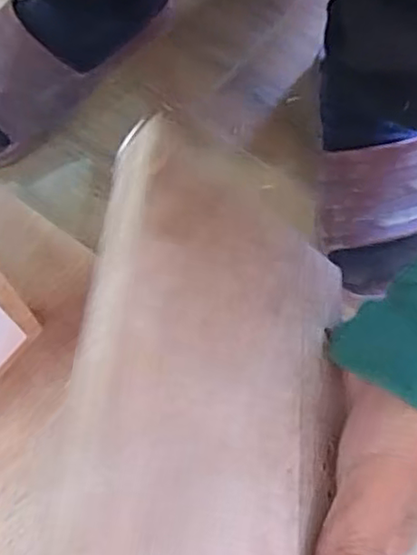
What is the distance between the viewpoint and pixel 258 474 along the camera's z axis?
20.1cm

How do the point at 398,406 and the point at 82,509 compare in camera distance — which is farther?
the point at 398,406

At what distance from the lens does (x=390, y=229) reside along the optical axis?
0.47 meters

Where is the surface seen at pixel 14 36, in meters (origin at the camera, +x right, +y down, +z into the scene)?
(-0.156, -0.190, 0.514)

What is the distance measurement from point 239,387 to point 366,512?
61mm

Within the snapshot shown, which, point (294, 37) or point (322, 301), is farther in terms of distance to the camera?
point (294, 37)

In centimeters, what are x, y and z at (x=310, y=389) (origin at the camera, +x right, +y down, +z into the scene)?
(4.2, 4.6, 24.0)

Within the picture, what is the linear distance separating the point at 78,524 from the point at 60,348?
287mm

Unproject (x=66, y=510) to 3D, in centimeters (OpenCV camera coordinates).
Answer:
(-3.8, 6.2, 15.2)

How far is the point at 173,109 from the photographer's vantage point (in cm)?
55.9

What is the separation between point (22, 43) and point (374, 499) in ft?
1.49

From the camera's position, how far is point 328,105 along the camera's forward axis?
48.6 cm

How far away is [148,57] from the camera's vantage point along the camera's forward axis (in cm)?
56.9

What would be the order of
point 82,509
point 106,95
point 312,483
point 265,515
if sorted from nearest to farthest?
point 82,509
point 265,515
point 312,483
point 106,95

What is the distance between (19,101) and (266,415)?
1.230 feet

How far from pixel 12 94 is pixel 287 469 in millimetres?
398

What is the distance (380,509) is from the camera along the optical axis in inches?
7.64

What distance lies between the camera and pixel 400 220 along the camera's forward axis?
0.46 meters

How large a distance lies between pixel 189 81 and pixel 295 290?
1.160 ft

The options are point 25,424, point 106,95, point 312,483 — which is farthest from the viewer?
point 106,95

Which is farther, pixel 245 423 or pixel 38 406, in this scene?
pixel 38 406

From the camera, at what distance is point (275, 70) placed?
0.56 m

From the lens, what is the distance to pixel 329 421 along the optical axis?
0.790ft
